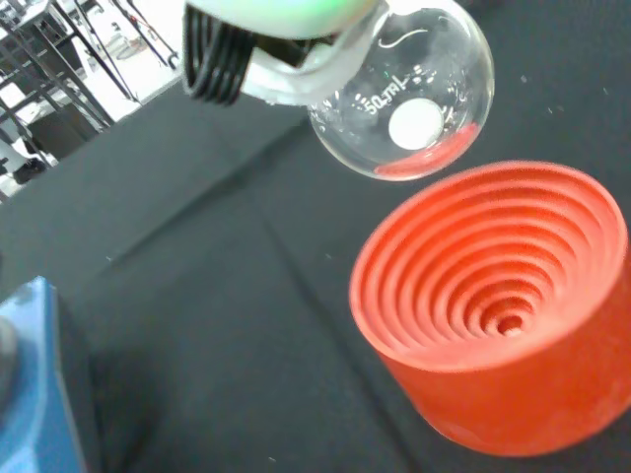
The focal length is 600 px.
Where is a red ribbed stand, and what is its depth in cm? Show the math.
Location: (491, 296)
Opposite edges: (490, 166), (490, 453)
Size in pixels = 453 − 166 = 287 px
Real size ≈ 10.5 cm
Distance from the camera = focal length × real size ÷ size in pixels = 600 × 10.5 ÷ 287 = 22.0 cm
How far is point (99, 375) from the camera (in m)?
0.351
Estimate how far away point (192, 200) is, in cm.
46.2
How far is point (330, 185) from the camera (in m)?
0.381
